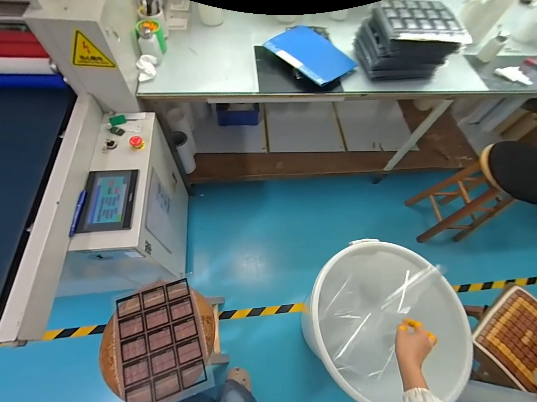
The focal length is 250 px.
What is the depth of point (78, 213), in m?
0.696
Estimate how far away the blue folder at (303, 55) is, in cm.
99.7
